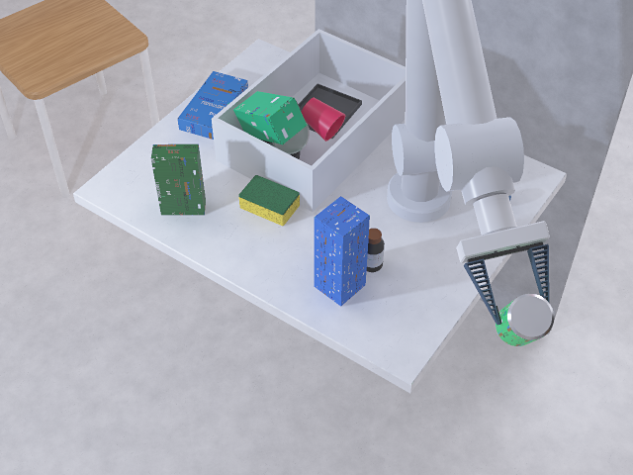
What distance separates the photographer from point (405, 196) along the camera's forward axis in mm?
1937

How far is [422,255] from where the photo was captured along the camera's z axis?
1.878 meters

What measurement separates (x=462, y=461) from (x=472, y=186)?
1.343 m

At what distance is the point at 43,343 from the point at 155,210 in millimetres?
1048

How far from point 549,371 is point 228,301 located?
3.215 feet

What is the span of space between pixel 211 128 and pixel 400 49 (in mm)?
634

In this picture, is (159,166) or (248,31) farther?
(248,31)

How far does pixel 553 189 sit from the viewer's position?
199.9 cm

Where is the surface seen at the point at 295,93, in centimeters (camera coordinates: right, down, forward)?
(-4.9, -33.4, 219.6)

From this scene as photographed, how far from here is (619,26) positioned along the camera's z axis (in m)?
2.031

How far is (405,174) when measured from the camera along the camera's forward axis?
1.854 meters

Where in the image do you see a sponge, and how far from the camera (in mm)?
(269,200), 1923 mm

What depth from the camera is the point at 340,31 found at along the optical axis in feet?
8.315

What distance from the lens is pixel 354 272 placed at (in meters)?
1.759

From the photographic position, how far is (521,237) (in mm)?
1397

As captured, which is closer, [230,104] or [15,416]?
[230,104]

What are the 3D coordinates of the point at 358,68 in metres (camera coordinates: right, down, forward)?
(0.096, -0.384, 2.158)

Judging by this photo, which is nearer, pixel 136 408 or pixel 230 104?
pixel 230 104
